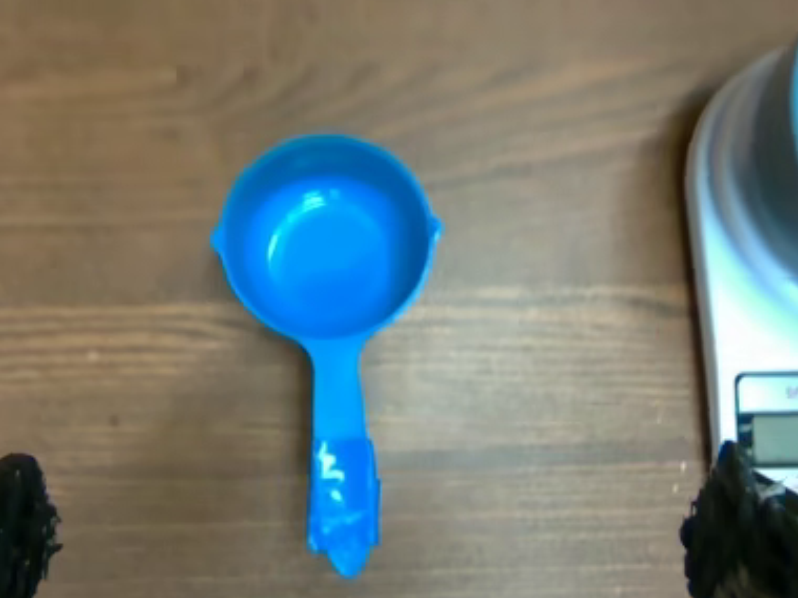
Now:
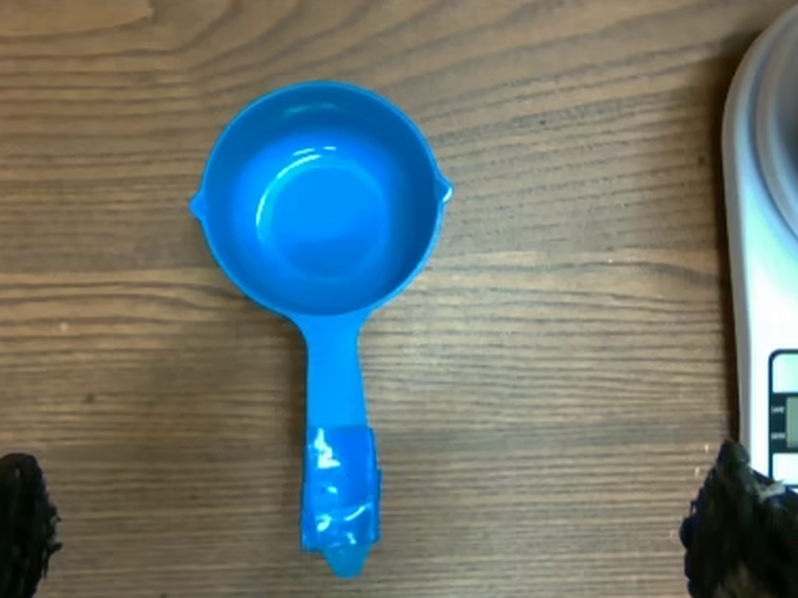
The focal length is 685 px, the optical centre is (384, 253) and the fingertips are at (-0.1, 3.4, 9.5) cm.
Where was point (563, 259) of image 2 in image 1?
[546, 293]
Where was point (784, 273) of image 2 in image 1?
[745, 303]
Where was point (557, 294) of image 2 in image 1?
[541, 325]
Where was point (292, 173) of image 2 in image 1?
[300, 214]
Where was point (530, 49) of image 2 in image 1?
[513, 107]
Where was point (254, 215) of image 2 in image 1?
[266, 251]
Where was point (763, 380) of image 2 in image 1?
[730, 401]
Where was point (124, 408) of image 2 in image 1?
[146, 429]
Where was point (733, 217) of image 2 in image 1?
[698, 253]
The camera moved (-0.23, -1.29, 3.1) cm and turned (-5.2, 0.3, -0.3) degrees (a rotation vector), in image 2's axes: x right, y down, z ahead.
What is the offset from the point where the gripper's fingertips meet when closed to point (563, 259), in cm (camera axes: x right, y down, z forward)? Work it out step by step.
Same point in image 1: (546, 293)
Lens distortion: small
Without the rotation = (546, 293) rotated by (5.2, -0.3, 0.3) degrees = (542, 232)
Disparity in y = 232 − 259 = -27 px
Pixels from centre = 232 − 253 = -21 px
Depth = (focal length × move down − pixels from centre × move ahead) / disparity = (685 × (-1.29) − (-21) × 3.1) / (-27) = (-883.65 − (-65.1)) / (-27) = -818.55 / (-27) = 30.3 cm
Right of the camera = (x − centre x) × depth / focal length = (563 − 384) × 30.3 / 685 = 7.9 cm
Down from the camera = (y − centre y) × depth / focal length = (259 − 253) × 30.3 / 685 = 0.3 cm
From the fingertips = (right, down, depth) − fingertips = (7.9, 0.3, 30.3) − (-0.1, 3.4, 9.5) = (8.0, -3.1, 20.8) cm
Between the fingers? no
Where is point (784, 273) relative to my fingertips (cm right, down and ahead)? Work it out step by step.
Same point in image 1: (745, 303)
Lens distortion: small
Without the rotation = (745, 303) rotated by (5.2, -0.3, 0.3) degrees = (739, 243)
Disparity in x = 739 − 784 = -45 px
Pixels from centre = 739 − 384 = 355 px
Depth = (focal length × move right − pixels from centre × move ahead) / disparity = (685 × (-0.23) − 355 × 3.1) / (-45) = (-157.55 − 1100.5) / (-45) = -1258.05 / (-45) = 28.0 cm
Right of the camera ≈ 16.5 cm
Down from the camera ≈ 0.8 cm
From the fingertips = (right, down, depth) − fingertips = (16.5, 0.8, 28.0) − (-0.1, 3.4, 9.5) = (16.6, -2.6, 18.5) cm
Between the fingers? no
